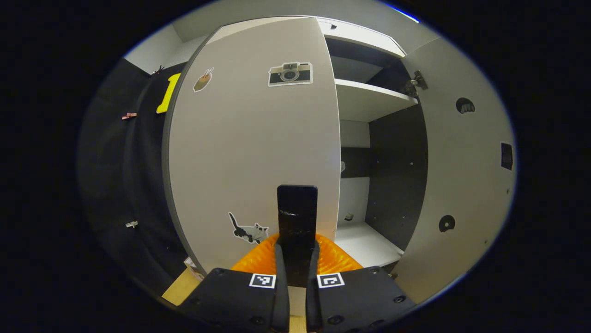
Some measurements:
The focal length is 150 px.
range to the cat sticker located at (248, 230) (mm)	162
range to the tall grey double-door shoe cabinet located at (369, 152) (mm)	475
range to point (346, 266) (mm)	74
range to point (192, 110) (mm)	143
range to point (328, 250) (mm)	98
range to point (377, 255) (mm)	297
